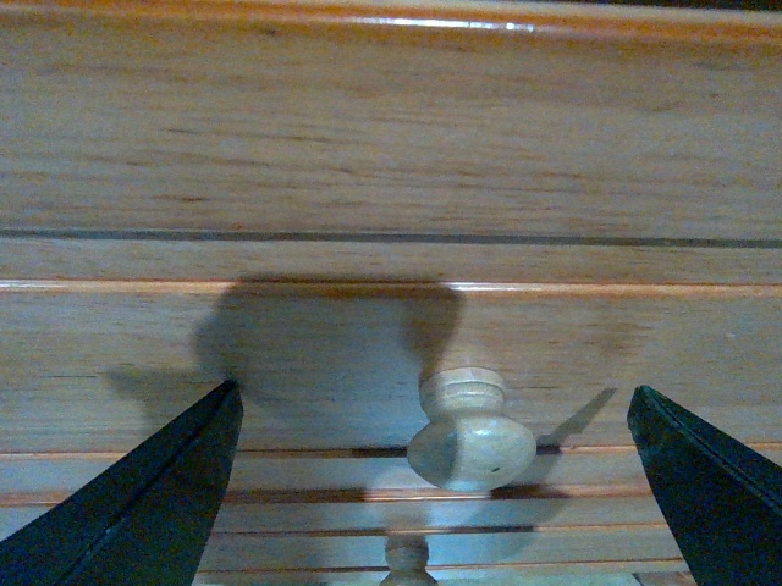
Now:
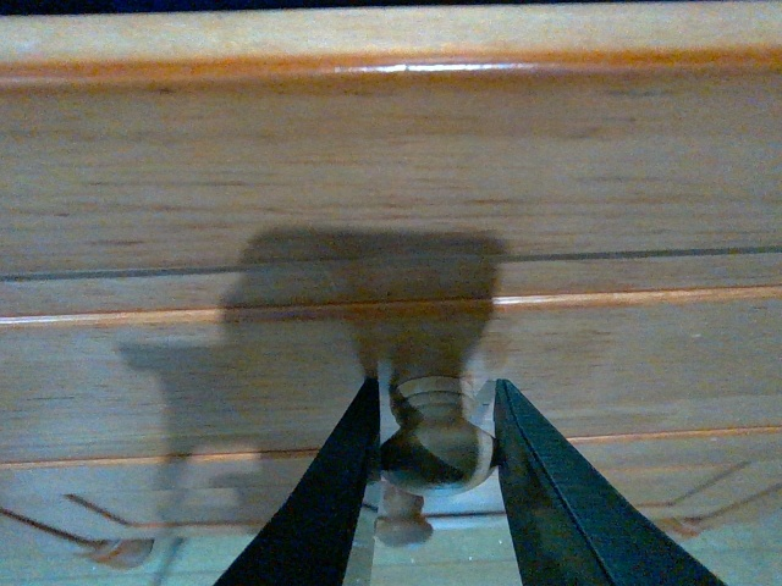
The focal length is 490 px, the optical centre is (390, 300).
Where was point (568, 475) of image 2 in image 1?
on the gripper
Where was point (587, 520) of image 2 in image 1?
on the gripper
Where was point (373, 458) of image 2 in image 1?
on the gripper
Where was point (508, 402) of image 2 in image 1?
on the gripper
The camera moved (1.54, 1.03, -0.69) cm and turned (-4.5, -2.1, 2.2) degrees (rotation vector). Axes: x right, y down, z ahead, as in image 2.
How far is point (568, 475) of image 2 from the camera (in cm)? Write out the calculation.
In image 1: it moves with the camera, so can't triangulate
Estimated depth ~ 7.1 cm
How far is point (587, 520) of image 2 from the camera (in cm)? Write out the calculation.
In image 1: it moves with the camera, so can't triangulate
Estimated depth ~ 6.3 cm
